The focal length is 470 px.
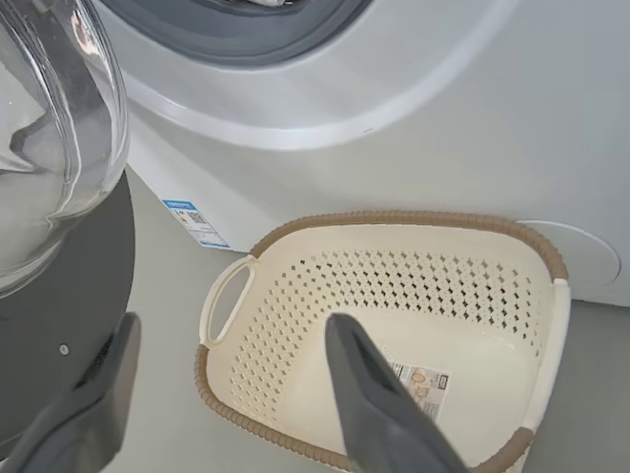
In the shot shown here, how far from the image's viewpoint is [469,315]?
1.742 ft

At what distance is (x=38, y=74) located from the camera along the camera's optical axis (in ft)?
0.910

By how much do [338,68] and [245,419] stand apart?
1.020 ft

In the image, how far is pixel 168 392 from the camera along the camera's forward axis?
646mm

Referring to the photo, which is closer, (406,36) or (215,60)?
(406,36)

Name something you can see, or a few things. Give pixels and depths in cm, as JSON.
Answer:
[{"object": "basket", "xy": [467, 365], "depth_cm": 51.3}]

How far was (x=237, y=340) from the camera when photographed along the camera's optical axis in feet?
1.671

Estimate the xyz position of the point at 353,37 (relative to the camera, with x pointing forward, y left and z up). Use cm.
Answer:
(38.8, -2.7, 15.1)

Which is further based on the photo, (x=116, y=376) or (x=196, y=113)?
(x=196, y=113)

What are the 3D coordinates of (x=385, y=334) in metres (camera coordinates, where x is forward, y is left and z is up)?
(0.575, -0.083, -0.118)

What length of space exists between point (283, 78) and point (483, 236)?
8.96 inches

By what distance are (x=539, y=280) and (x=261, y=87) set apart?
11.71 inches

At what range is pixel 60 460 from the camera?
61mm

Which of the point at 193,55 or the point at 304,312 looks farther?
the point at 304,312

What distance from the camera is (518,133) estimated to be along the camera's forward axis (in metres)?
0.374

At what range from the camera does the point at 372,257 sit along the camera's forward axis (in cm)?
53.7

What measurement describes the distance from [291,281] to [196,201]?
19.3 centimetres

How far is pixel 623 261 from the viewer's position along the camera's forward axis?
43.3 centimetres
